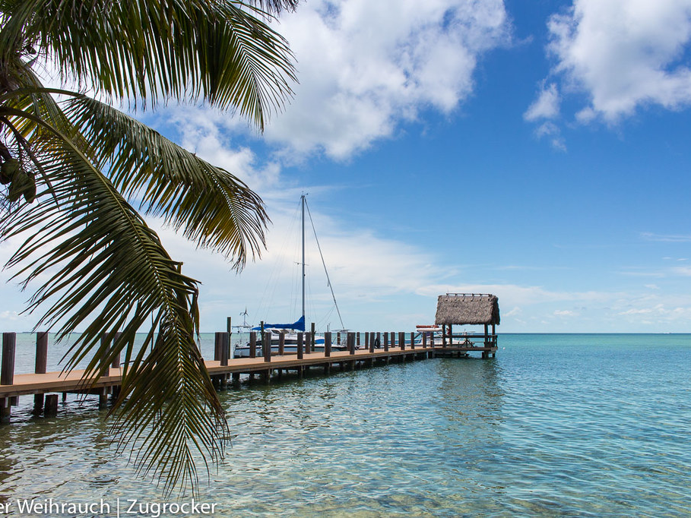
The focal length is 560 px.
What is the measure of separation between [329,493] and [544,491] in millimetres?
3313

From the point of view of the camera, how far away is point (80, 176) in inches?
162

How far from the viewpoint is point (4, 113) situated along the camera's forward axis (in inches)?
162

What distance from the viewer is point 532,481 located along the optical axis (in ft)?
30.0

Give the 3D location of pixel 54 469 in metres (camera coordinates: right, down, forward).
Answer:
(-4.56, 3.29, 8.64)

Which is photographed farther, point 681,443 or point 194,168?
point 681,443

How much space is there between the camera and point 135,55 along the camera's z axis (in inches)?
182

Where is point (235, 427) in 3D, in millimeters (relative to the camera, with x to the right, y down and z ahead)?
(-2475, 3794, 12488)

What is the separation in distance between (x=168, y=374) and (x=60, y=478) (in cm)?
616

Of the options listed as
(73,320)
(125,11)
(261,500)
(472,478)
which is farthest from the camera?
(472,478)

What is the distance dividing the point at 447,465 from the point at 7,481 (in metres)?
6.99

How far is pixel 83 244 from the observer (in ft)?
12.2

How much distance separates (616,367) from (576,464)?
121 ft

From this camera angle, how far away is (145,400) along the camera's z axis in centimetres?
350

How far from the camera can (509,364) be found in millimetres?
42403

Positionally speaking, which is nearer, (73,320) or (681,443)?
(73,320)

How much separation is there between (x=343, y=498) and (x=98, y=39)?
6.53 m

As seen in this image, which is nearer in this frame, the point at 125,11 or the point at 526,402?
the point at 125,11

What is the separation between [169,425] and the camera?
3.42 metres

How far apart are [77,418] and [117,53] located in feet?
35.8

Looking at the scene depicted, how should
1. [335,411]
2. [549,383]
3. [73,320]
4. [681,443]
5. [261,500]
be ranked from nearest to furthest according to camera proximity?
[73,320]
[261,500]
[681,443]
[335,411]
[549,383]

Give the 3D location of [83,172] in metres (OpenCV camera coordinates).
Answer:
(-1.98, -0.65, 4.17)

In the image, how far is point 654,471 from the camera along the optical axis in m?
10.2
